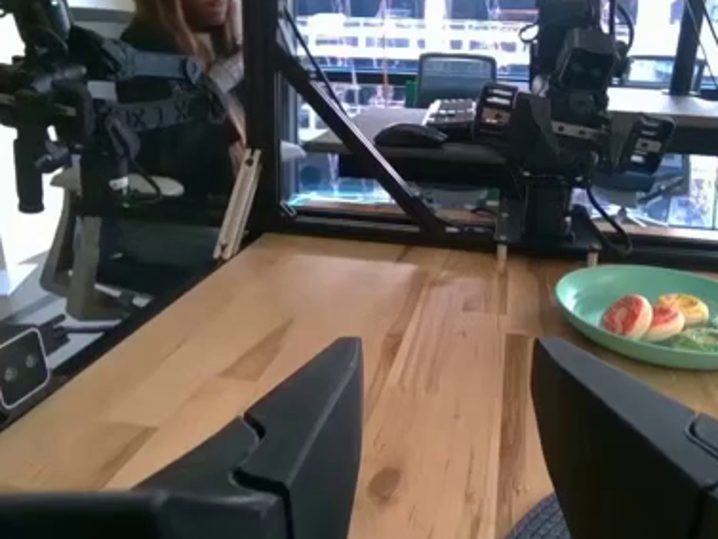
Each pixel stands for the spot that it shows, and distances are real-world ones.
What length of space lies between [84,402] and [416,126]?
813mm

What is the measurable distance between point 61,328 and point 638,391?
48.6cm

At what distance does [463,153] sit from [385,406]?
2.308 feet

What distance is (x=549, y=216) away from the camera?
29.18 inches

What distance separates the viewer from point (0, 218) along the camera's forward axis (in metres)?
2.955

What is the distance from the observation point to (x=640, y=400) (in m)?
0.077

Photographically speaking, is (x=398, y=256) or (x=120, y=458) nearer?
(x=120, y=458)

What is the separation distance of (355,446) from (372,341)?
0.446m

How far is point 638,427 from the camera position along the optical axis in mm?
70

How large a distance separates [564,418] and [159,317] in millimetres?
534

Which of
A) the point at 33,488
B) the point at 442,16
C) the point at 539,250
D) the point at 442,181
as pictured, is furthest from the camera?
the point at 442,16

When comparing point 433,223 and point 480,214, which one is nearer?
point 433,223

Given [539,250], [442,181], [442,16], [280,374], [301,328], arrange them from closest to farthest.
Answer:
[280,374], [301,328], [539,250], [442,181], [442,16]

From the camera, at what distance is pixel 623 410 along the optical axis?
0.245ft

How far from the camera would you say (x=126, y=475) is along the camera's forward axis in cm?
37.8

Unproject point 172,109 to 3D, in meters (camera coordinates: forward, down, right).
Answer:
(0.969, -0.245, -0.284)

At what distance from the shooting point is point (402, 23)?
351.1 cm

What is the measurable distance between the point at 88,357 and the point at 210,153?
53.0cm

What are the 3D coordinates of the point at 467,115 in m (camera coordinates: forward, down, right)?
(1.202, -0.301, 0.213)

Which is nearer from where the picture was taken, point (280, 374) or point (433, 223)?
point (280, 374)

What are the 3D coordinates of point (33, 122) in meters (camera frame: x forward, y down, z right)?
(0.762, -0.175, -0.386)

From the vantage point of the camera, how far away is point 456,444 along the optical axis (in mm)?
406

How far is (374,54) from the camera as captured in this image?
359.8 centimetres
